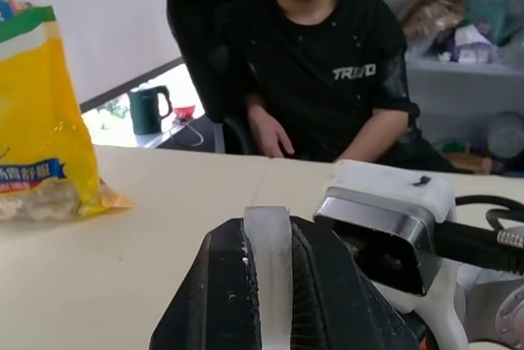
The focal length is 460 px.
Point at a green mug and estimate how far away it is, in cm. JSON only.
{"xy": [144, 100], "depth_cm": 154.5}
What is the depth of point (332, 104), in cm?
104.5
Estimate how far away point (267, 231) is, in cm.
9.1
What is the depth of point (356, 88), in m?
1.025
